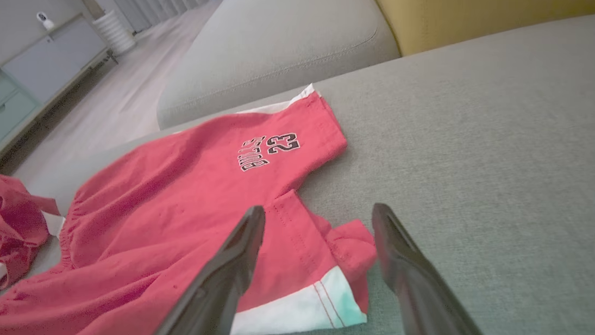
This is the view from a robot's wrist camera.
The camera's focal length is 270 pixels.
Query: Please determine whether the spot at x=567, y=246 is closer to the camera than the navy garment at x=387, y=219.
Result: I don't see the navy garment anywhere in the frame.
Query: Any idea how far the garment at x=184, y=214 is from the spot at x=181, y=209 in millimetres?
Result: 8 millimeters
